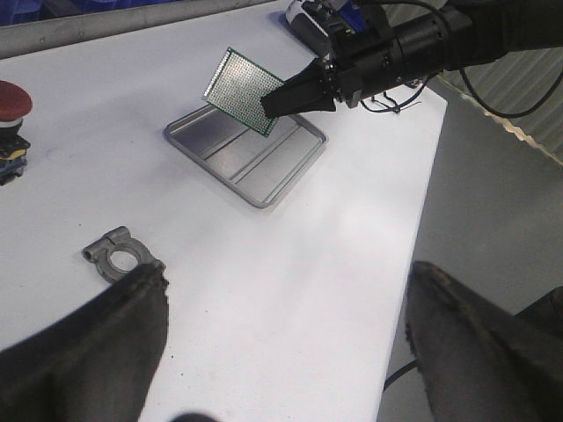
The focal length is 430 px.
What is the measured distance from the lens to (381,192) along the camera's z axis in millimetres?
638

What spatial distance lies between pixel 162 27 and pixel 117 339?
65.4 centimetres

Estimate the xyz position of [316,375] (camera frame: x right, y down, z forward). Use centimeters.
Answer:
(2.8, 15.4, 36.1)

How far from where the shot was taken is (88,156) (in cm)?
40.6

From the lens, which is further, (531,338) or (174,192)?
(174,192)

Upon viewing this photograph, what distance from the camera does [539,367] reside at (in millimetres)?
65

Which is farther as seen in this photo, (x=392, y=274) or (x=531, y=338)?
(x=392, y=274)

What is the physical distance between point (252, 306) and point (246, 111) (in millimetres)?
200

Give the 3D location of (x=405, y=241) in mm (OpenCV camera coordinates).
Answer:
(163, 66, 574)

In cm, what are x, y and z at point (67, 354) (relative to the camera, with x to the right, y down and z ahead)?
(-3.5, 2.7, 7.1)

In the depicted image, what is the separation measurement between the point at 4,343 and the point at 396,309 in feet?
1.173

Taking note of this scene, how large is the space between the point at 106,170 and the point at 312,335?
0.799ft

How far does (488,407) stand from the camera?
7.5cm

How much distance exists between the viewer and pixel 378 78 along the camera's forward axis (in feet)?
1.361

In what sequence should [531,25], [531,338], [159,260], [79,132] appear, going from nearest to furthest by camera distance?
[531,338] → [159,260] → [531,25] → [79,132]

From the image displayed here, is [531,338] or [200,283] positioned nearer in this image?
[531,338]

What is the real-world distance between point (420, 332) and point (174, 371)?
0.824 ft

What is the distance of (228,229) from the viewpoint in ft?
1.411

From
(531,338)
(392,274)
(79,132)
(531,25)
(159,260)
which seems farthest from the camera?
(392,274)

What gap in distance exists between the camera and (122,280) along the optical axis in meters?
0.098

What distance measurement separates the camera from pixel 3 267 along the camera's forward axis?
0.979ft

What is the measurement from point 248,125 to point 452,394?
0.393 metres

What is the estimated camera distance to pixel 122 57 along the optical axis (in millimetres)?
549
